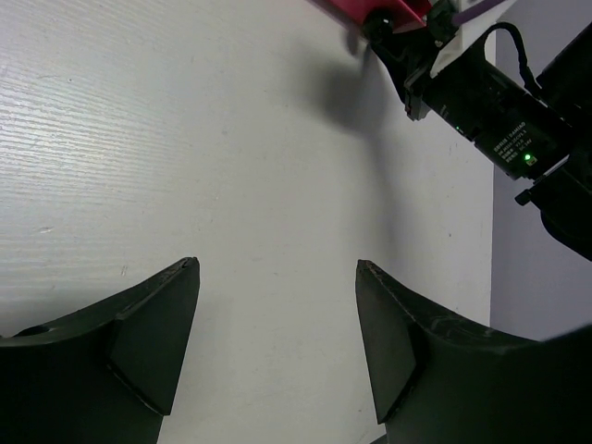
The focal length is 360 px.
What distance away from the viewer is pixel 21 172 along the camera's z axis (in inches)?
7.43

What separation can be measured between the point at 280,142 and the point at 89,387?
0.864ft

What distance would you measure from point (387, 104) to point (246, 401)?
346mm

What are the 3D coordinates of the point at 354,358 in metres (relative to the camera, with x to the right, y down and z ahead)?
(0.070, 0.141, 0.385)

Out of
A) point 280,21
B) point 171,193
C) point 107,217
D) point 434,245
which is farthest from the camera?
point 434,245

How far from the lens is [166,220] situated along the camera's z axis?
0.243 meters

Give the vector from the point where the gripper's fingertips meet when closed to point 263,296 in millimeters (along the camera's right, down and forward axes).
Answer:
(-16, 42, 150)

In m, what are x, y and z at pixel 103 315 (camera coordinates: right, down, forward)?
(-0.044, 0.021, 0.086)

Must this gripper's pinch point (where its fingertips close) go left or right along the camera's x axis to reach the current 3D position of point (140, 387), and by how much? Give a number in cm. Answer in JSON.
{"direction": "left", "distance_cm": 3.3}

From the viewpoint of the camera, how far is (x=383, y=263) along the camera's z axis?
0.420 m

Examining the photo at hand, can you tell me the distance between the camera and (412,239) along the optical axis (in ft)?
1.520

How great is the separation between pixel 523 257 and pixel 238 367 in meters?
0.605

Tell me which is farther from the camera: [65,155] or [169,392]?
[65,155]

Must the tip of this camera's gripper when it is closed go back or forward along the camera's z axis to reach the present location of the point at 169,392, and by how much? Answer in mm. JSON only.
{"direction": "back", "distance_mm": 33}

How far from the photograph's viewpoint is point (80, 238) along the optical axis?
0.682 feet

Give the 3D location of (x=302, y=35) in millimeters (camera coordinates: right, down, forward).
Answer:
(12, -172, 327)

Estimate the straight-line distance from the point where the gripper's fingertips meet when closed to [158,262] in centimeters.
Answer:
12.1

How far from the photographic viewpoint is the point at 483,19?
0.791 ft

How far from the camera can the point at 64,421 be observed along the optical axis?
6.7cm

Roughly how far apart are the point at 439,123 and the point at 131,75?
0.430 metres

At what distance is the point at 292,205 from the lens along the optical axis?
321 mm

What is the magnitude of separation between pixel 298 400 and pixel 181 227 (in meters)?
0.195

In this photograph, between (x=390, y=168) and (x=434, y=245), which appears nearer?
(x=390, y=168)

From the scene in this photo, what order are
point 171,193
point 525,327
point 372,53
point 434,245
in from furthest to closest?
1. point 525,327
2. point 434,245
3. point 372,53
4. point 171,193

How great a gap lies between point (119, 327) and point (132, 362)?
0.039 feet

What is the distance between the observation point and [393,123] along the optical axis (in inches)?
16.99

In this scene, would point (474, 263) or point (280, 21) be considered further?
point (474, 263)
